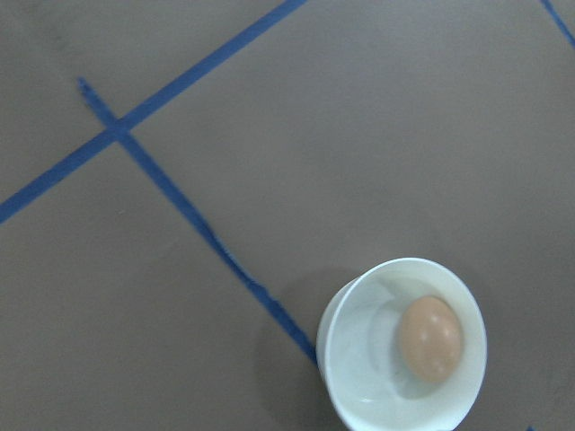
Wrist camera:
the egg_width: 2 inches.
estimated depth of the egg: 12 inches.
